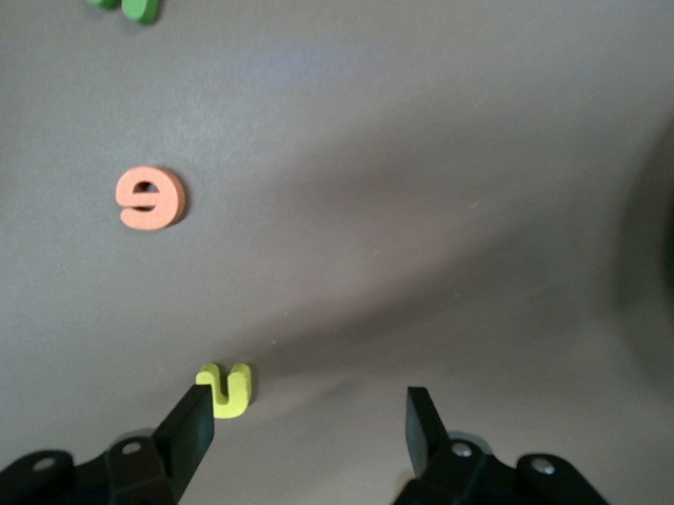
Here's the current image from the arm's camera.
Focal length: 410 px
Tell me if the orange letter located at (149, 210) would slide into a 4 centimeters opening without touching the sides. Reply YES or NO. -> YES
how far away is the orange letter located at (149, 210) from the camera in this shot
I need it in centimeters. Round it. Leave out the unit. -> 17
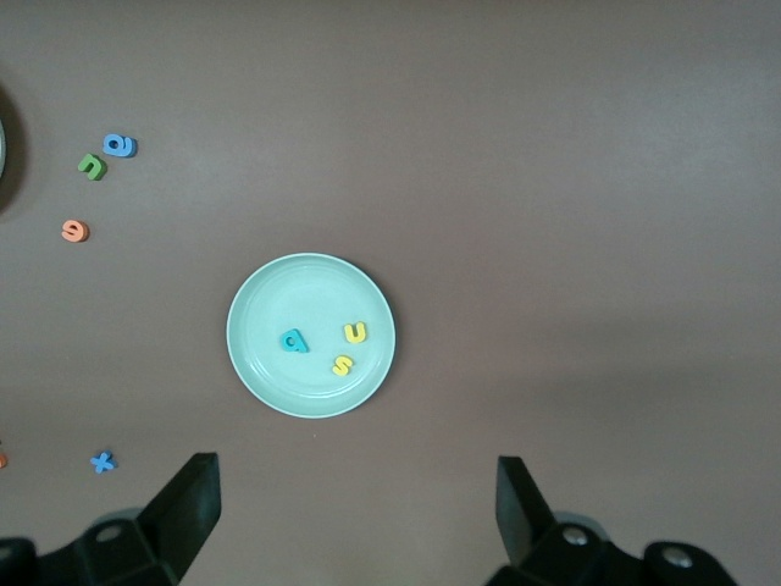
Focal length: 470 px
Tell me if the round pale mint-green plate located at (313, 293) would slide into a 10 centimeters opening without touching the sides. Reply YES or NO. -> NO
how far away is the round pale mint-green plate located at (313, 293) from the camera in this shot
I need it in centimeters. Round it. Leave out the unit. -> 56
